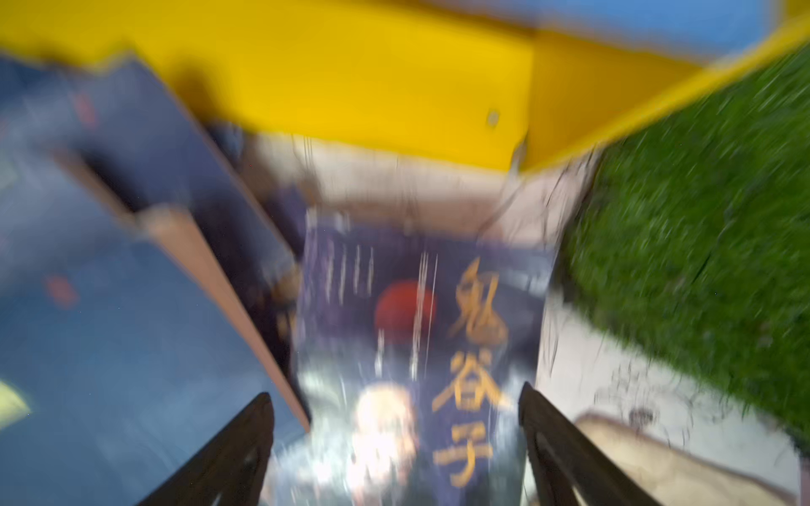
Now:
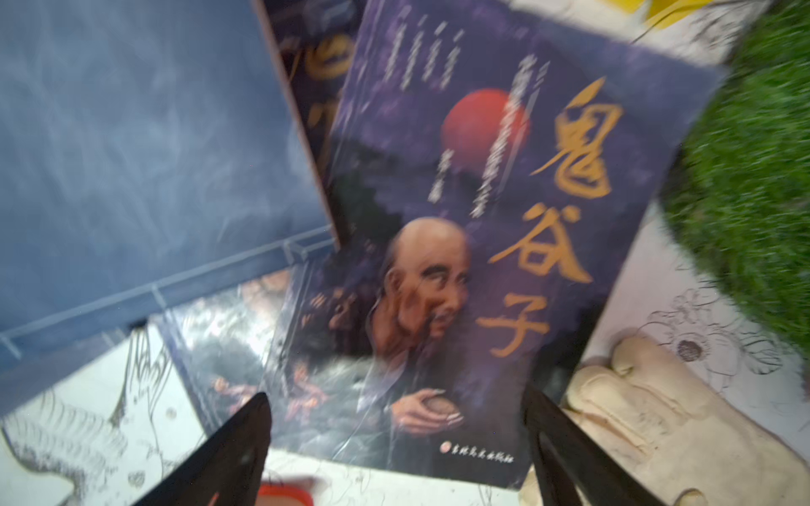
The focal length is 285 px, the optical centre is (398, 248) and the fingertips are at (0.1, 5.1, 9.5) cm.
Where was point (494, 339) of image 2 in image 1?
[450, 469]
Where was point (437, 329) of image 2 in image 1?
[401, 473]
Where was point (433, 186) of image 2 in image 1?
[376, 364]
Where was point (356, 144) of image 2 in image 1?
[313, 347]
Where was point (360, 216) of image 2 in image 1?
[325, 399]
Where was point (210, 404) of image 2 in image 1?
out of view
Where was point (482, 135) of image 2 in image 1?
[404, 317]
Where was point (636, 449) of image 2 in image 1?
out of view
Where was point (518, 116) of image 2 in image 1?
[426, 296]
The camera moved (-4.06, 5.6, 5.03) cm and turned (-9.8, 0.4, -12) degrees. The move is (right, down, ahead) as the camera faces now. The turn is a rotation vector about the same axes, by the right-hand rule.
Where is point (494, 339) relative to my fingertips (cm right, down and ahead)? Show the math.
Match in image 1: (450, 469)
Lens distortion: small
Corrected for the turn = (450, 469) rotated by (9.8, -0.4, 12) degrees = (405, 404)
Shift in x = 405 − 494 = -89 px
Pixels from centre = 405 − 398 = 7 px
Depth = (focal length × move right − pixels from centre × move ahead) ÷ shift = (285 × (-4.06) − 7 × 5.03) ÷ (-89) = (-1157.1 − 35.21) ÷ (-89) = -1192.31 ÷ (-89) = 13.4 cm
Right of the camera ≈ 4.6 cm
Down from the camera ≈ 4.0 cm
From the fingertips = (right, down, depth) − fingertips = (4.6, 4.0, 13.4) − (0.1, 5.1, 9.5) = (4.5, -1.1, 3.9) cm
If I closed now, would that point be between the fingertips? no
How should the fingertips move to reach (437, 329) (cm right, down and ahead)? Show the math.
Match in image 1: (401, 473)
Lens distortion: small
Corrected for the turn = (401, 473) rotated by (9.8, -0.4, 12) degrees = (362, 399)
Shift in x = 362 − 437 = -75 px
Pixels from centre = 362 − 398 = -36 px
Depth = (focal length × move right − pixels from centre × move ahead) ÷ shift = (285 × (-4.06) − (-36) × 5.03) ÷ (-75) = (-1157.1 − (-181.08)) ÷ (-75) = -976.02 ÷ (-75) = 13.0 cm
Right of the camera ≈ 1.8 cm
Down from the camera ≈ 3.5 cm
From the fingertips = (right, down, depth) − fingertips = (1.8, 3.5, 13.0) − (0.1, 5.1, 9.5) = (1.7, -1.6, 3.5) cm
If I closed now, would that point be between the fingertips? no
